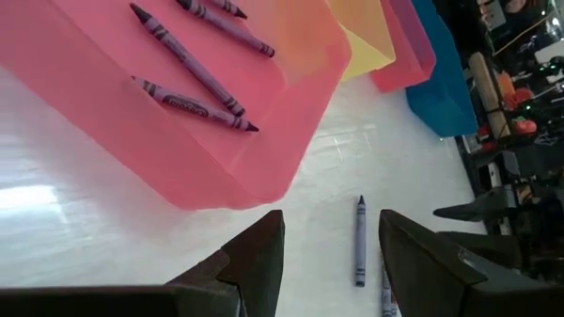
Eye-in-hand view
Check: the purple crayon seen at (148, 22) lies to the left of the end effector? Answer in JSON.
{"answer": true}

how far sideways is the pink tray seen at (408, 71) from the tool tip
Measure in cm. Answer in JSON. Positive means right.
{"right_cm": 14.6}

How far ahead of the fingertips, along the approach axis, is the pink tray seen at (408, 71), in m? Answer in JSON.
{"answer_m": 0.384}

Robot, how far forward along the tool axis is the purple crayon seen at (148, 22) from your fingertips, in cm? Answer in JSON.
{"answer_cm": 12.8}

